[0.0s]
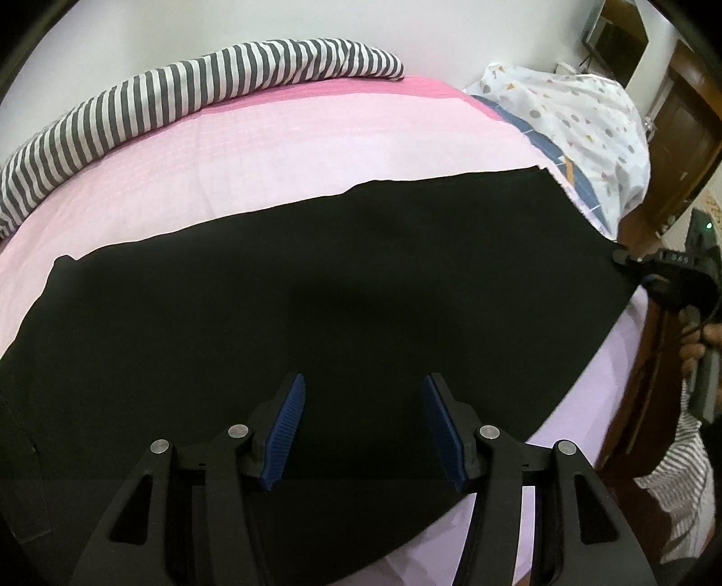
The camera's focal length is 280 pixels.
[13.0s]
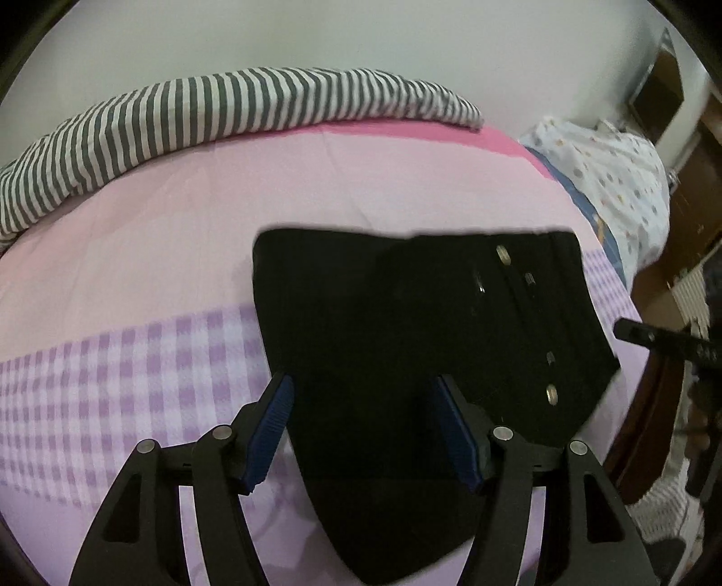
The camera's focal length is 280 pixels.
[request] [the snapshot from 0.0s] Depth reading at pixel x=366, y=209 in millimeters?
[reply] Close to 175 mm.
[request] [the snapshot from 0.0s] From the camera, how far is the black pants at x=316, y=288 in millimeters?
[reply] The depth is 142 mm.
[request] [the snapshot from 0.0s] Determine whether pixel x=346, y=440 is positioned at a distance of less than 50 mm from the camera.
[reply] No
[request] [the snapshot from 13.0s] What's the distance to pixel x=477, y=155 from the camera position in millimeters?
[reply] It's about 392 mm away.
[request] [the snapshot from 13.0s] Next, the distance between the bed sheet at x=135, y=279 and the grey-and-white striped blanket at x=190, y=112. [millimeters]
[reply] approx 199 mm
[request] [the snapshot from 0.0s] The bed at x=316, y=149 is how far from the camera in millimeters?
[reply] 241 mm.
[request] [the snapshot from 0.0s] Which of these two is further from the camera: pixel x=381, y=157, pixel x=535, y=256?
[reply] Pixel x=381, y=157 is the farther one.
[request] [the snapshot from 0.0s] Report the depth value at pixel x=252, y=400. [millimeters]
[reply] Close to 114 mm.
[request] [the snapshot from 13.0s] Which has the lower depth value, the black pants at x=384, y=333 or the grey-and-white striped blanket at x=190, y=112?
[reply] The black pants is closest.
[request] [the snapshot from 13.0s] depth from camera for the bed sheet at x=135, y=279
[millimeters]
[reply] Maybe 177 mm.
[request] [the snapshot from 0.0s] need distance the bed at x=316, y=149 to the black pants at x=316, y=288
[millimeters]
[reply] Looks like 175 mm.
